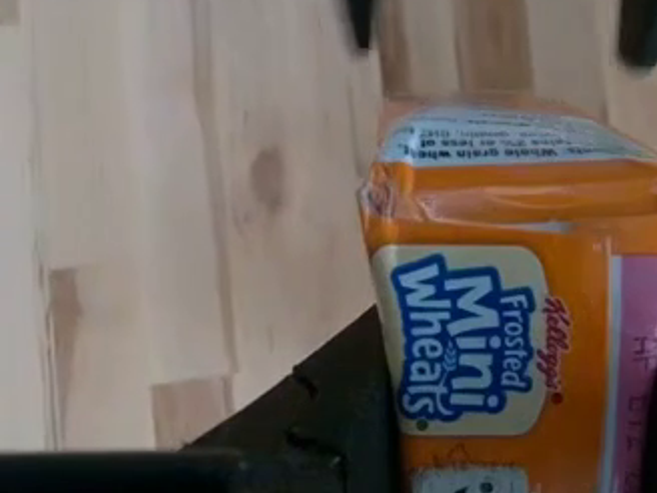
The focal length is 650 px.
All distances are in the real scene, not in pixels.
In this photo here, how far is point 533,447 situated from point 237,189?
29.4 cm

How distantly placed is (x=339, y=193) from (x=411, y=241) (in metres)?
0.284

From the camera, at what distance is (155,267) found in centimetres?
35.6

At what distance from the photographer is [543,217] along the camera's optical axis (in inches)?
2.81

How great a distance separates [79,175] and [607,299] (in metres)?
0.328

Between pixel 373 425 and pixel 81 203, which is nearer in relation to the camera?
pixel 373 425

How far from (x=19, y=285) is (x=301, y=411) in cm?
32.4

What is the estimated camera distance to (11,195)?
0.356m

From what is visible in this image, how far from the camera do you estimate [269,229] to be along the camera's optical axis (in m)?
0.356

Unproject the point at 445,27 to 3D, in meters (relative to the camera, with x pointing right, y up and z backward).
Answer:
(0.066, 0.124, -0.355)

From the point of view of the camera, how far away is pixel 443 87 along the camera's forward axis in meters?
0.355

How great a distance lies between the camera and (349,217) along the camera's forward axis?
0.356 m

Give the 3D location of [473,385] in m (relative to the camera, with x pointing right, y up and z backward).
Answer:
(0.017, -0.016, -0.075)

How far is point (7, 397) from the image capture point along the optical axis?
356 millimetres

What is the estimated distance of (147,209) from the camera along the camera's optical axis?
0.356 meters

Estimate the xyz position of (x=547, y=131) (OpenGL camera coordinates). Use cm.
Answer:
(2.9, 1.5, -8.2)

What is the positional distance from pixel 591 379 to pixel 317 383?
0.032m

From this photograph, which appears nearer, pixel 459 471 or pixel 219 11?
pixel 459 471

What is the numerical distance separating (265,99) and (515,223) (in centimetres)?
29.9

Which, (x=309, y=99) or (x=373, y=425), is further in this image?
(x=309, y=99)

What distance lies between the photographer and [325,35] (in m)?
0.355
